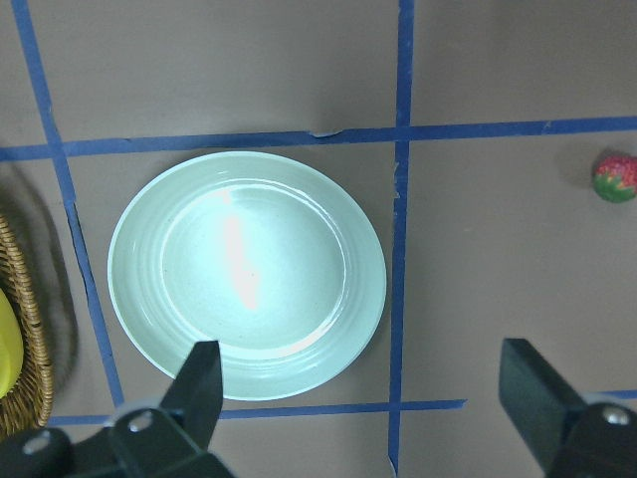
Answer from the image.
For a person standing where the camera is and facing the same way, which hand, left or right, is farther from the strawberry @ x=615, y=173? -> Left.
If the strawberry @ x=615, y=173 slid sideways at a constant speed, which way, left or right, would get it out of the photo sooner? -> Right.
